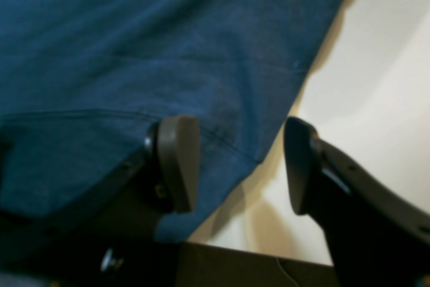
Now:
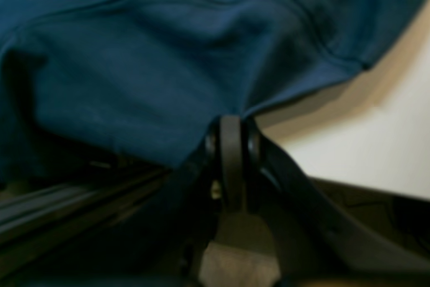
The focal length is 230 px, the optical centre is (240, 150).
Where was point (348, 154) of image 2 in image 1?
[240, 232]
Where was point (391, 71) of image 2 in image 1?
[263, 176]
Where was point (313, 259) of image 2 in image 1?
on the gripper
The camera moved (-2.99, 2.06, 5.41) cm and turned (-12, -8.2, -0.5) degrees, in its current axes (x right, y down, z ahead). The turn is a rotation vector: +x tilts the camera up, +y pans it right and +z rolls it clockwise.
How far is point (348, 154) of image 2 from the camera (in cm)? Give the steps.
Same point in image 1: (240, 232)
Lens distortion: small
Corrected for the turn = (240, 232) rotated by (12, 8.2, 0.5) degrees = (272, 181)
Shift in x = 272 - 348 = -76 px
Pixels from centre = 272 - 240 = 32 px
Depth = (focal length * move right - pixels from centre * move ahead) / shift = (230 * (-2.99) - 32 * 5.41) / (-76) = (-687.7 - 173.12) / (-76) = -860.82 / (-76) = 11.3 cm
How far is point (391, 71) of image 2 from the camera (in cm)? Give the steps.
Same point in image 1: (263, 176)
Lens distortion: small
Corrected for the turn = (263, 176) rotated by (12, 8.2, 0.5) degrees = (297, 128)
Shift in x = 297 - 391 = -94 px
Pixels from centre = 297 - 240 = 57 px
Depth = (focal length * move right - pixels from centre * move ahead) / shift = (230 * (-2.99) - 57 * 5.41) / (-94) = (-687.7 - 308.37) / (-94) = -996.07 / (-94) = 10.6 cm
